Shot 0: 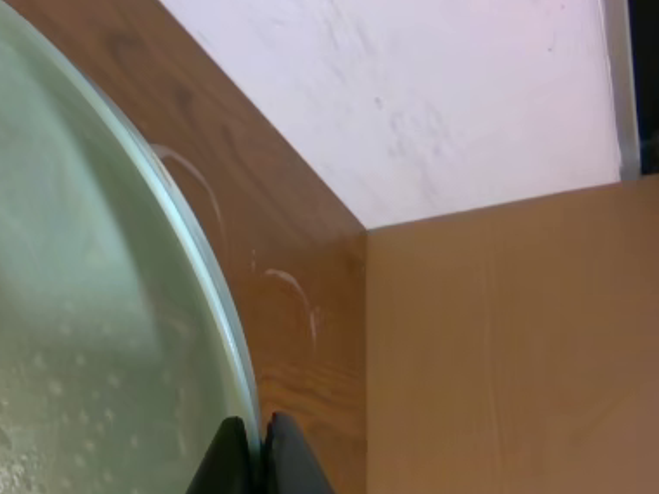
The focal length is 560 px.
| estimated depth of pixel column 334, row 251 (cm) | 80.6 |
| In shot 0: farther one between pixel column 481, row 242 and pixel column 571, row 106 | pixel column 481, row 242 |
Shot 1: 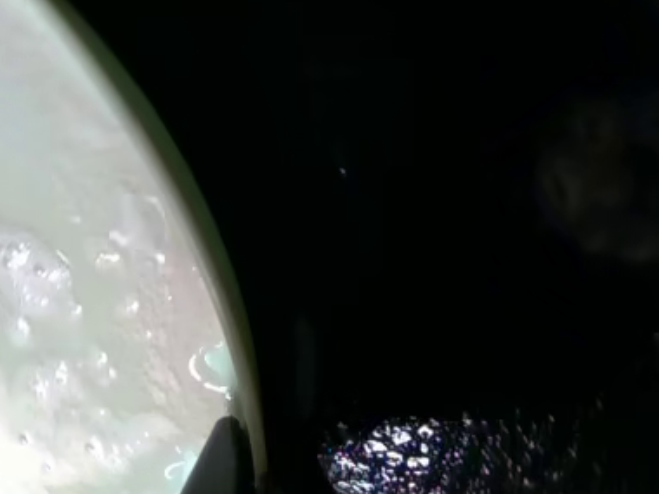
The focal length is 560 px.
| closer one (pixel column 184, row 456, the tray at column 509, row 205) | tray at column 509, row 205 |
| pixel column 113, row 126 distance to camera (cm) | 8.5 |
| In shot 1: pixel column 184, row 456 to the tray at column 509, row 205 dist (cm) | 7.0 |
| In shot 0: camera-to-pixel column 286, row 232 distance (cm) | 68.9 |
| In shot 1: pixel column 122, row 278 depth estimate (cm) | 9.3 |
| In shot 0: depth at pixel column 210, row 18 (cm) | 55.8 |
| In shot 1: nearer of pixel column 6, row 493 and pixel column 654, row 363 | pixel column 654, row 363 |
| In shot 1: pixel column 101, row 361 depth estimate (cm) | 9.8 |
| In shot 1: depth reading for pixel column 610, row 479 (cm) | 9.0 |
